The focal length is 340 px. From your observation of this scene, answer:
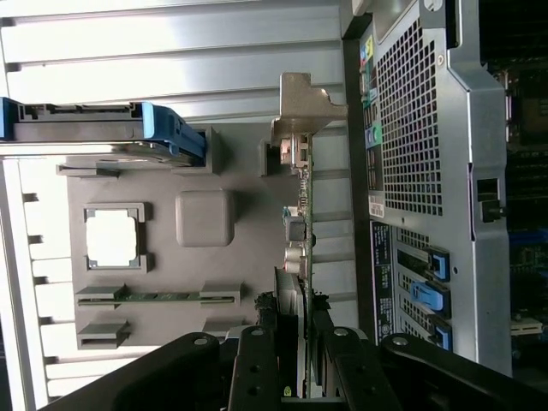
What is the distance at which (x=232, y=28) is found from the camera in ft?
1.01

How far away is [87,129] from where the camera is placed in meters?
0.16

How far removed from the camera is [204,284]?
0.32 m

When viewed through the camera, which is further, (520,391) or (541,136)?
(541,136)

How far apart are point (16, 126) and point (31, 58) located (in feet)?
0.68

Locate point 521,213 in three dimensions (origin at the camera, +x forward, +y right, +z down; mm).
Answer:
(303, 226, 3)

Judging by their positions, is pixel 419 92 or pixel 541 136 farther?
pixel 541 136

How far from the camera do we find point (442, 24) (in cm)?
16.0

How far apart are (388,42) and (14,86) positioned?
330 mm

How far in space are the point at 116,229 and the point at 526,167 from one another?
37.0 centimetres

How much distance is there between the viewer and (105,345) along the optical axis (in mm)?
295

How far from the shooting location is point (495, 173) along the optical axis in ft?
0.49

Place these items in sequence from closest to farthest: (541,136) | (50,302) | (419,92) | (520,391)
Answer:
1. (520,391)
2. (419,92)
3. (541,136)
4. (50,302)

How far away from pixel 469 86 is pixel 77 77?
0.32 meters

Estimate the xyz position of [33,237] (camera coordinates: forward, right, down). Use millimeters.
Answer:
(319, -229, 27)

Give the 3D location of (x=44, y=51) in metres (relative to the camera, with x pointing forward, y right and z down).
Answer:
(0.309, -0.212, -0.147)

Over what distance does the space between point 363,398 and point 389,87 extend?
0.719 feet

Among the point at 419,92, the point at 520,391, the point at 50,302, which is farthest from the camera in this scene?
the point at 50,302

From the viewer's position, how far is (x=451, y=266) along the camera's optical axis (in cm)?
17.2

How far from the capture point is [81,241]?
1.017 ft

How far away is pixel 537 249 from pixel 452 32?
0.25 m

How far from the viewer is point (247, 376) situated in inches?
3.16

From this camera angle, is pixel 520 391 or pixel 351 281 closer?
pixel 520 391
